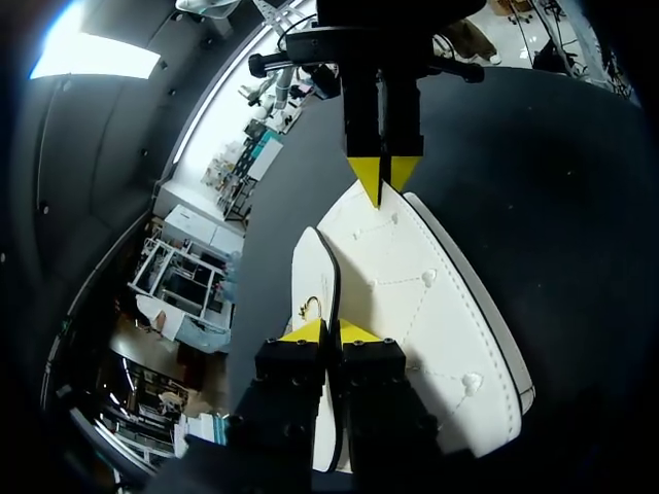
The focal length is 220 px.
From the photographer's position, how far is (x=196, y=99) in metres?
3.65

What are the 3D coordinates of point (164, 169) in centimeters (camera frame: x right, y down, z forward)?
(-430.0, -197.3, 423.1)

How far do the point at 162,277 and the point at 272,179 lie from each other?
3.44 meters

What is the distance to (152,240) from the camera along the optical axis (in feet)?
11.15

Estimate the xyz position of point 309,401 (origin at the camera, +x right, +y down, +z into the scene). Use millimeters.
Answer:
(-7, 54, 61)

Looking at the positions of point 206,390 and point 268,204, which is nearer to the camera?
point 268,204

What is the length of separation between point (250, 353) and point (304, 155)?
0.58m

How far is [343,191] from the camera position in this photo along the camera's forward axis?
12.58 inches

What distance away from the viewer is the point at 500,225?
4.45 inches

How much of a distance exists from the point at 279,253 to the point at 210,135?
5.64 m

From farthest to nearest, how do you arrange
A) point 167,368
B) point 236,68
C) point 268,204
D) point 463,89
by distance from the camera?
point 236,68
point 167,368
point 268,204
point 463,89

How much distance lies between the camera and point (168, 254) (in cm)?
344.5

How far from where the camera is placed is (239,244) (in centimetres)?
487.9

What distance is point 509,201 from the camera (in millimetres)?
112

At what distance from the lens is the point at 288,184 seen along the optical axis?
25.05 inches

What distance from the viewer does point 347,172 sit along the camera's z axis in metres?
0.34

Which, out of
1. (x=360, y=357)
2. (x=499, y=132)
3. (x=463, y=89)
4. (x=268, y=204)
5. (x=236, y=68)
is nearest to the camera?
(x=360, y=357)

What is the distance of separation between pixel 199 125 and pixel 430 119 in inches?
234.52

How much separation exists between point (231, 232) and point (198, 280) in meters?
1.77

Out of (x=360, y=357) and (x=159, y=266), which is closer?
(x=360, y=357)

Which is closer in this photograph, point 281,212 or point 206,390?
point 281,212

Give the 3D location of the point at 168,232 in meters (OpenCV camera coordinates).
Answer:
(-3.561, -0.284, 3.871)

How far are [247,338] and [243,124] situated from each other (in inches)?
215.99
